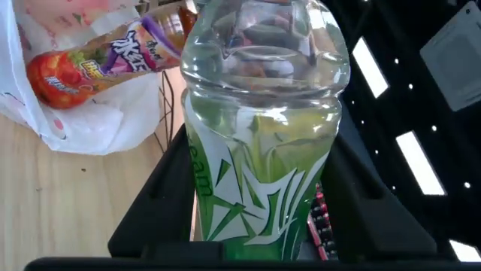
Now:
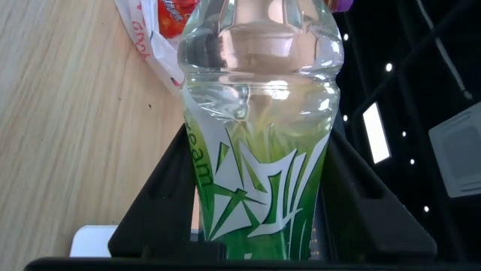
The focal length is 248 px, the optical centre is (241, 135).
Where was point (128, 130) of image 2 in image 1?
[58, 208]
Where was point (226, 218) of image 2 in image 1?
moved
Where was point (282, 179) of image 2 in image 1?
moved
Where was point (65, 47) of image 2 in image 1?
out of view
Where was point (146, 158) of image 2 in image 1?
[91, 216]
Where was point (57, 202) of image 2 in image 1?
out of view
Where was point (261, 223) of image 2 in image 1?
moved
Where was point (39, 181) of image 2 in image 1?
out of view
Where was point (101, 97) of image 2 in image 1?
[14, 203]
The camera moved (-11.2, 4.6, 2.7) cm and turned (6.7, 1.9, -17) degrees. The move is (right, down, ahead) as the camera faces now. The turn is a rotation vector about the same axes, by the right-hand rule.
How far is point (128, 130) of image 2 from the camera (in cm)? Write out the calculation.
In image 1: (58, 208)
Lens distortion: small
Corrected for the turn = (58, 208) rotated by (-6.7, -1.9, 17) degrees = (21, 180)
Disparity in x = 21 - 128 = -107 px
Pixels from centre = 21 - 241 = -220 px
Depth = (focal length × move right - pixels from centre × move ahead) / disparity = (248 × (-11.2) - (-220) × 2.7) / (-107) = (-2777.6 - (-594)) / (-107) = -2183.6 / (-107) = 20.4 cm
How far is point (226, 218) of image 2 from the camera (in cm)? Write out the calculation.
In image 1: it moved, so can't triangulate
Depth by eye ≈ 9.5 cm
